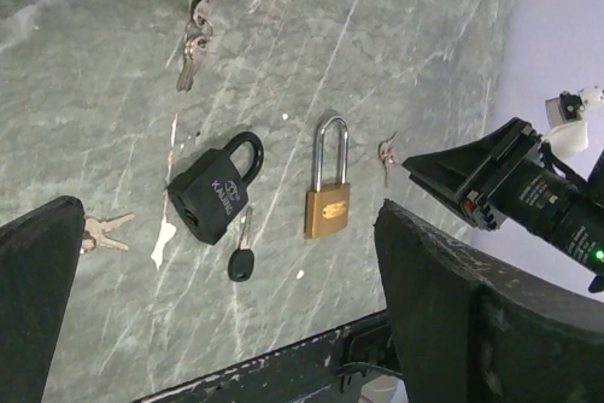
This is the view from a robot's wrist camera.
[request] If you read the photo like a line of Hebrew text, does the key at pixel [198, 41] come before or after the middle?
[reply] after
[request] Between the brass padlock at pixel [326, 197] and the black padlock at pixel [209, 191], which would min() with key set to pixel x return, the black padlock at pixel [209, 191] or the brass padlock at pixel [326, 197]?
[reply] the black padlock
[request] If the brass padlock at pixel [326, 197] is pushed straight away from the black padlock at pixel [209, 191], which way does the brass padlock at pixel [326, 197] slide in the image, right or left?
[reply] right
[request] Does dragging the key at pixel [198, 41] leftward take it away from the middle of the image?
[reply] yes
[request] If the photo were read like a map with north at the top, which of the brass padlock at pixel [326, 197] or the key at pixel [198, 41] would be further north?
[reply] the key
